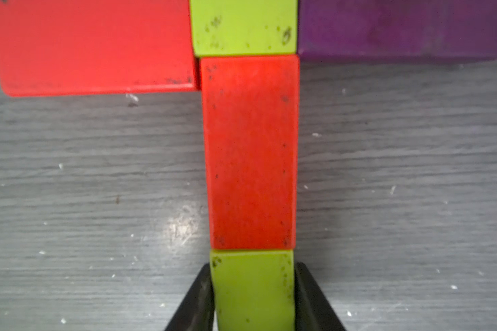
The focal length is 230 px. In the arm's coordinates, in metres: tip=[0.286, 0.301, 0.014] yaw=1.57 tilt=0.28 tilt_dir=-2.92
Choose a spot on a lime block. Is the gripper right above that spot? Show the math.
Lime block: pixel (251, 276)
Going straight down, the gripper lands at: (258, 274)
Offset right in the picture ~ -0.001 m
Offset up in the picture ~ 0.013 m
Picture right, in the arm's axes = (cos(yaw), sin(yaw)) = (cos(1.57), sin(1.57)) = (0.001, 1.000)
Picture up, in the arm's axes = (-sin(yaw), cos(yaw)) = (-1.000, 0.001)
Move = offset right * picture right + offset up * picture up = -0.001 * (0.001, 1.000) + 0.013 * (-1.000, 0.001) = (-0.013, -0.001) m
Goal = tip + move = (0.286, 0.301) + (-0.013, -0.001) = (0.273, 0.300) m
Distance to move = sqrt((-0.013)**2 + (-0.001)**2) = 0.013 m
Lined up (within 0.02 m)? 0.013 < 0.02, so yes
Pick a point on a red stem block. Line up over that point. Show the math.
Red stem block: pixel (249, 151)
Going straight down, the gripper lands at: (258, 274)
Offset right in the picture ~ -0.002 m
Offset up in the picture ~ 0.053 m
Picture right, in the arm's axes = (cos(yaw), sin(yaw)) = (cos(1.57), sin(1.57)) = (0.001, 1.000)
Picture up, in the arm's axes = (-sin(yaw), cos(yaw)) = (-1.000, 0.001)
Move = offset right * picture right + offset up * picture up = -0.002 * (0.001, 1.000) + 0.053 * (-1.000, 0.001) = (-0.053, -0.002) m
Goal = tip + move = (0.286, 0.301) + (-0.053, -0.002) = (0.233, 0.299) m
Distance to move = sqrt((-0.053)**2 + (-0.002)**2) = 0.053 m
Lined up before the move (within 0.02 m)? 0.053 >= 0.02, so no
